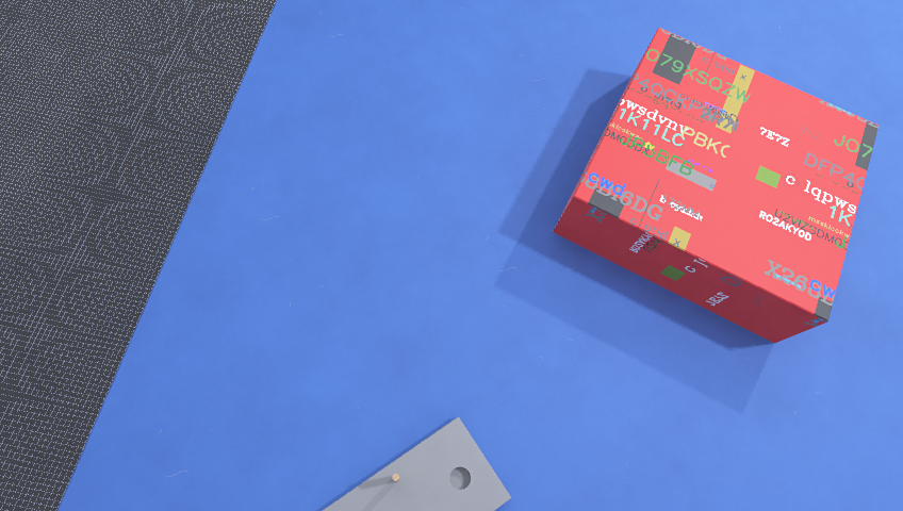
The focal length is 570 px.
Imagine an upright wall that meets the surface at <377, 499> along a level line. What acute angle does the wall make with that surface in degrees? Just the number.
90
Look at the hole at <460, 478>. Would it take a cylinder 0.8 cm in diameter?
Yes
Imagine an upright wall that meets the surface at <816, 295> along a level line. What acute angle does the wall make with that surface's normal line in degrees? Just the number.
0
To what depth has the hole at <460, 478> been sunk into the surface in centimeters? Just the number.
0.6
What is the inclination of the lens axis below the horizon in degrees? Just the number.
67
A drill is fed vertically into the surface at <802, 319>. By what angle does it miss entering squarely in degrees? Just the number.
90
